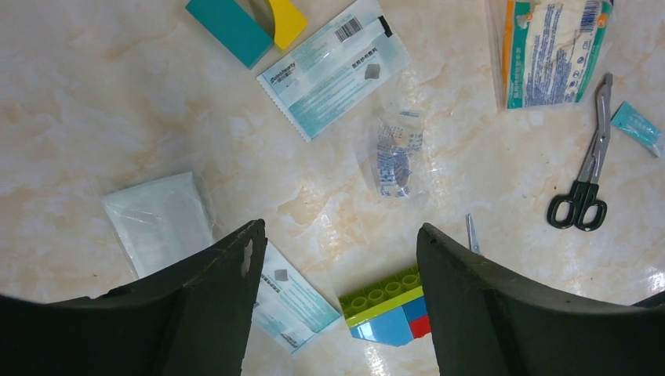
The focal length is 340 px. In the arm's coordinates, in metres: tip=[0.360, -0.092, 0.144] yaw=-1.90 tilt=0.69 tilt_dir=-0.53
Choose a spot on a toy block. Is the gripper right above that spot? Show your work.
Toy block: pixel (387, 329)
Spot straight below the gripper: (311, 181)
Offset right in the picture ≈ 0.060 m
Offset up in the picture ≈ -0.124 m
Picture right, in the arm's axes = (cos(yaw), sin(yaw)) = (cos(-1.90), sin(-1.90)) = (-0.323, -0.946)
Picture up, in the arm's axes = (-sin(yaw), cos(yaw)) = (0.946, -0.323)
Move = offset right × picture right + offset up × picture up = 0.060 × (-0.323, -0.946) + (-0.124) × (0.946, -0.323) = (-0.137, -0.017) m
Goal = tip + move = (0.360, -0.092) + (-0.137, -0.017) = (0.223, -0.109) m
Distance to move = √((-0.137)² + (-0.017)²) = 0.138 m
Lined up (within 0.02 m)? 0.138 ≥ 0.02, so no
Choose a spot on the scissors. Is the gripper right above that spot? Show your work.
Scissors: pixel (583, 200)
Spot straight below the gripper: (311, 181)
Offset right in the picture ≈ 0.260 m
Offset up in the picture ≈ -0.024 m
Picture right, in the arm's axes = (cos(yaw), sin(yaw)) = (cos(-1.90), sin(-1.90)) = (-0.323, -0.946)
Picture up, in the arm's axes = (-sin(yaw), cos(yaw)) = (0.946, -0.323)
Move = offset right × picture right + offset up × picture up = 0.260 × (-0.323, -0.946) + (-0.024) × (0.946, -0.323) = (-0.107, -0.238) m
Goal = tip + move = (0.360, -0.092) + (-0.107, -0.238) = (0.253, -0.330) m
Distance to move = √((-0.107)² + (-0.238)²) = 0.261 m
Lined up (within 0.02 m)? 0.261 ≥ 0.02, so no
